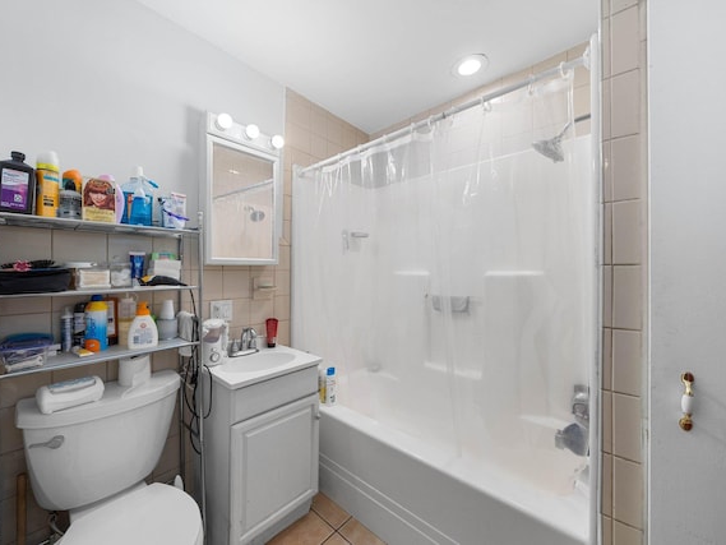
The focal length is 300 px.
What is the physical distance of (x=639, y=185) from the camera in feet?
2.71

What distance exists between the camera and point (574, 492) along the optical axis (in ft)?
3.68

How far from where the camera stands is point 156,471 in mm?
1300

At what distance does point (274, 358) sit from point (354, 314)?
1.59 feet

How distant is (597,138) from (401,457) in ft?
4.37

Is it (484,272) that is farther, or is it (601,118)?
(484,272)

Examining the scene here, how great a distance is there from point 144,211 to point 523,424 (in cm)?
171

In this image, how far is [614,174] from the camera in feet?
2.83

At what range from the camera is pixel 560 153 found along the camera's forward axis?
1.12 meters

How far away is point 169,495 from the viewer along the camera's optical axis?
990mm

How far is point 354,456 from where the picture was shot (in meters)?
1.47

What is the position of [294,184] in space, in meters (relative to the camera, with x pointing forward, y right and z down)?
(1.90, -0.45, -0.56)

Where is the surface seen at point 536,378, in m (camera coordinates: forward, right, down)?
(1.24, 0.69, 0.42)

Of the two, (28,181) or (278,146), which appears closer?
(28,181)

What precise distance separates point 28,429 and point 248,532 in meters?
0.84

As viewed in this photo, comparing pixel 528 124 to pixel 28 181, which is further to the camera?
pixel 528 124

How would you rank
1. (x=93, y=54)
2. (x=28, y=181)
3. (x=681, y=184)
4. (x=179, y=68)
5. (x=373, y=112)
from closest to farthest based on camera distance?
(x=681, y=184) → (x=28, y=181) → (x=93, y=54) → (x=179, y=68) → (x=373, y=112)

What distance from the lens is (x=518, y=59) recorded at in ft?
5.50

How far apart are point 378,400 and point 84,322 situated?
1335 millimetres

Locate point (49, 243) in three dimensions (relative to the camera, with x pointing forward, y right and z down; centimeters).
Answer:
(102, -112, -10)

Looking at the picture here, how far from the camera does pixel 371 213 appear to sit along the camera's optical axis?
163cm

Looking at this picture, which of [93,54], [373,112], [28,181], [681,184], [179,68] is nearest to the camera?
[681,184]

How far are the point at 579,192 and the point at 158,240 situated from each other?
5.52ft
